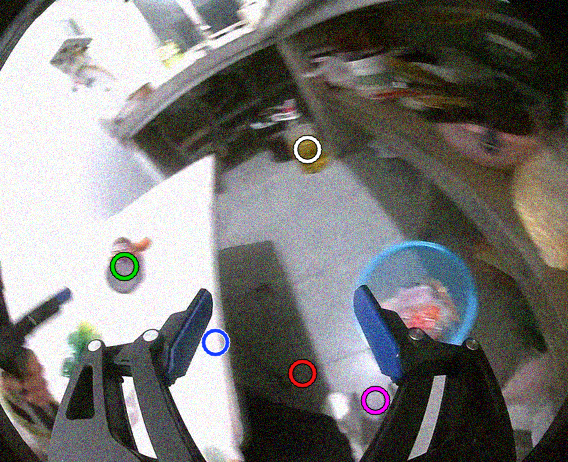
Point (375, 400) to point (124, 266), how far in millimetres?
627 mm

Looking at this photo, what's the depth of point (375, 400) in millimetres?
402 mm

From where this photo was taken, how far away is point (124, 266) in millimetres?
270 mm

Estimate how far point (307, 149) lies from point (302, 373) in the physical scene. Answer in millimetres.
938 mm

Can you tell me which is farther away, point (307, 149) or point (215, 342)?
point (307, 149)

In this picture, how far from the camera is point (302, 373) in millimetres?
538 mm

